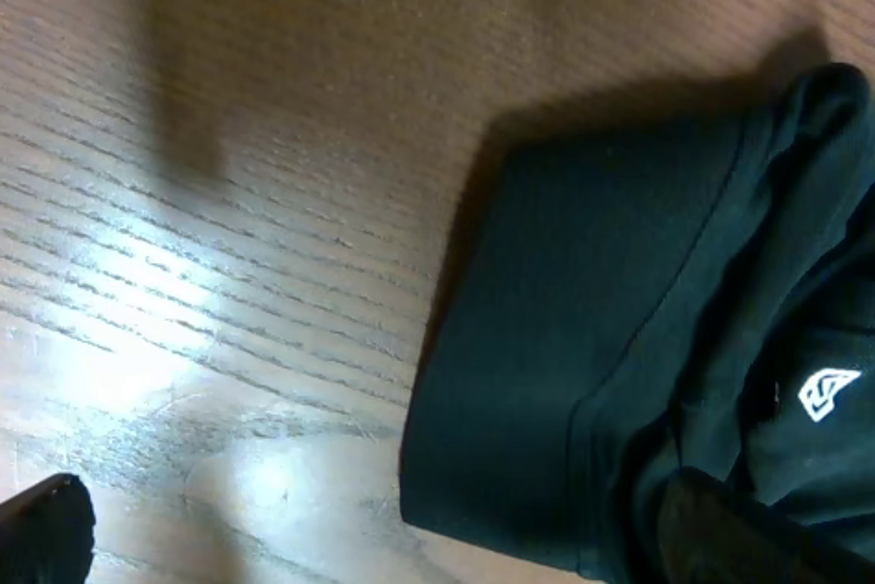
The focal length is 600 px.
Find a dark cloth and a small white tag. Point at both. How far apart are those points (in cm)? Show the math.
Dark cloth: at (710, 262), depth ≈ 18.8 cm
Small white tag: at (828, 380), depth ≈ 19.1 cm
Offset across the image ≈ 5.5 cm
Depth offset = 19.1 - 18.8 = 0.3 cm
Total distance = sqrt(offset across the image^2 + depth offset^2) = sqrt(5.5^2 + 0.3^2) = 5.5 cm
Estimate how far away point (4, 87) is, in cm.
14.7
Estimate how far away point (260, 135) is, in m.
0.160
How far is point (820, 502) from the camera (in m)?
0.214
